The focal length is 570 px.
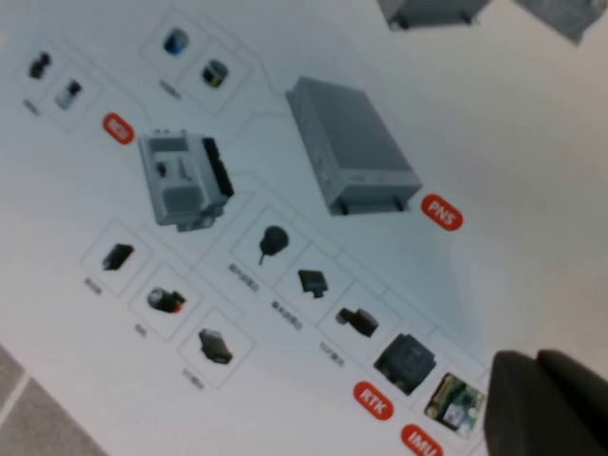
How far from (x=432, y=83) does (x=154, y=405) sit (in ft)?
0.365

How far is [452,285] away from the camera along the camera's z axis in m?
0.141

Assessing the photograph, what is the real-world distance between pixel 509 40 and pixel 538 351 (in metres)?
0.076

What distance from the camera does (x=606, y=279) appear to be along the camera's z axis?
5.27 inches

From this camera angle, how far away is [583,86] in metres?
0.138

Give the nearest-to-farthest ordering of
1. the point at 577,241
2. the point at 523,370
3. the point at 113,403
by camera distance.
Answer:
the point at 523,370 < the point at 577,241 < the point at 113,403

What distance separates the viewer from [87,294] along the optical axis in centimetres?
16.2

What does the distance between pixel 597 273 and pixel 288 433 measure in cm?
8.4

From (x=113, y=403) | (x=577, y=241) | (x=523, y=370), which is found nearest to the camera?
(x=523, y=370)

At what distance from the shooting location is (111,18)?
0.166 meters

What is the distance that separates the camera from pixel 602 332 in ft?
0.437

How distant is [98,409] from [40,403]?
0.018 meters

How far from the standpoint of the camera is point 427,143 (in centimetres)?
14.5

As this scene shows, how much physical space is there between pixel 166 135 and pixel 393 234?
0.068m

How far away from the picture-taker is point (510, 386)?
103mm

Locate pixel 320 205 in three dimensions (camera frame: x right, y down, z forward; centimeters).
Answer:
(0.5, -0.9, 14.9)

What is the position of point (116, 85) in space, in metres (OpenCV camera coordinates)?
(-0.053, -0.044, 0.164)

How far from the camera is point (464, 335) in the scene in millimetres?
139

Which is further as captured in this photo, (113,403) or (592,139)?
(113,403)

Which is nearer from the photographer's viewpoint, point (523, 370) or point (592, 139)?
point (523, 370)

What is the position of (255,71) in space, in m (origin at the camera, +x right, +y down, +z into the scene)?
(-0.013, -0.046, 0.156)

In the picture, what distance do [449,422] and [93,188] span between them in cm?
11.3
